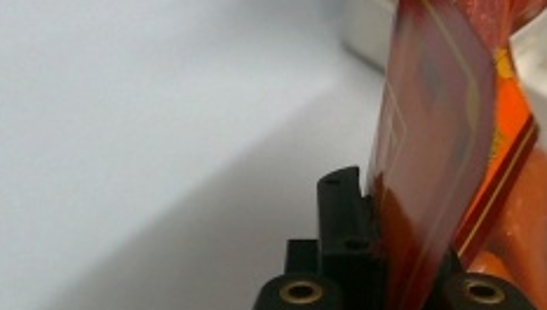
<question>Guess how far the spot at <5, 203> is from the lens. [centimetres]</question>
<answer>23.6</answer>
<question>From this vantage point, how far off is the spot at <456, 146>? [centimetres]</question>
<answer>6.6</answer>
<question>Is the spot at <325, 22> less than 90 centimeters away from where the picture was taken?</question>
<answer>Yes.</answer>
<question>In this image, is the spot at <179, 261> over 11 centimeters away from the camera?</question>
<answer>Yes.</answer>
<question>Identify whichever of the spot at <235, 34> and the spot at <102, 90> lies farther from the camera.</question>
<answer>spot at <235, 34></answer>
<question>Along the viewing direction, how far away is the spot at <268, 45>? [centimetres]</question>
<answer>35.6</answer>
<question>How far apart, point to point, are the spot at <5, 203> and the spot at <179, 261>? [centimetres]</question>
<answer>8.2</answer>
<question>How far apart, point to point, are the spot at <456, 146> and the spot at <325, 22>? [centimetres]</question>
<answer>33.8</answer>
